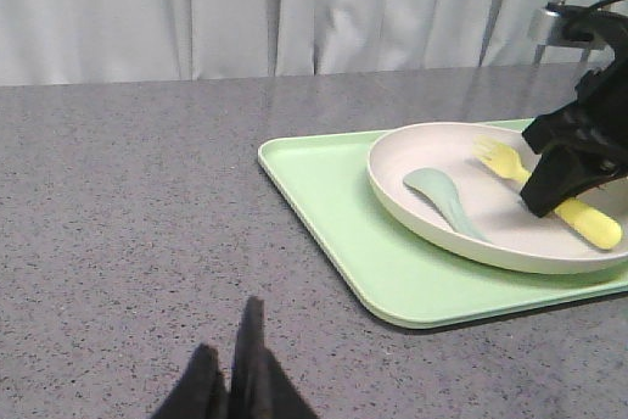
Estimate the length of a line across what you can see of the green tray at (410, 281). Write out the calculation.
Real span ~ 25.4 cm
Opposite edges: (258, 157), (533, 307)
Span in pixels = sqrt((533 - 258)**2 + (307 - 157)**2) = 313 px
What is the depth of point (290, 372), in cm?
34.2
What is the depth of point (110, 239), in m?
0.439
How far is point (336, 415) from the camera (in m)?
0.320
